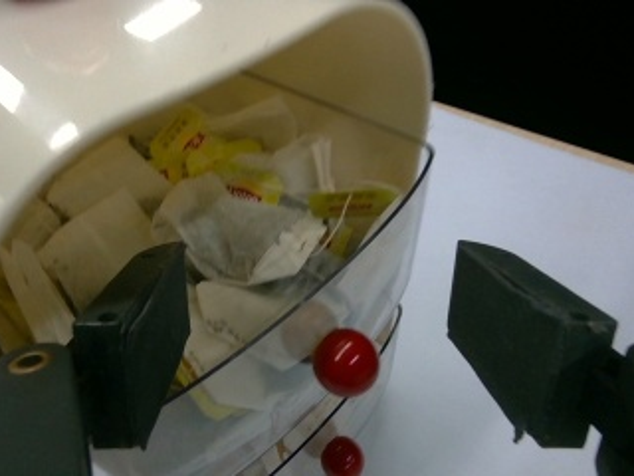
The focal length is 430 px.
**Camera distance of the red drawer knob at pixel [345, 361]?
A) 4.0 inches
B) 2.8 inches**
A

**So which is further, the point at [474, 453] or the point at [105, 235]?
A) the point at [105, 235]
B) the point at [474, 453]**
B

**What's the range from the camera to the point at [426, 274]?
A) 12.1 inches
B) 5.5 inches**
A

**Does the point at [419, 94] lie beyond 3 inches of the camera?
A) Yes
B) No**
A

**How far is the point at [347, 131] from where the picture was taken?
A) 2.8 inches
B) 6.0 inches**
B

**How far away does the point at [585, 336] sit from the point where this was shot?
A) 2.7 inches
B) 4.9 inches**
A

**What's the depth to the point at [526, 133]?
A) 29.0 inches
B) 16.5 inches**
B

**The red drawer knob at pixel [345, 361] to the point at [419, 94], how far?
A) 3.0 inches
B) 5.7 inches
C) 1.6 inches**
A

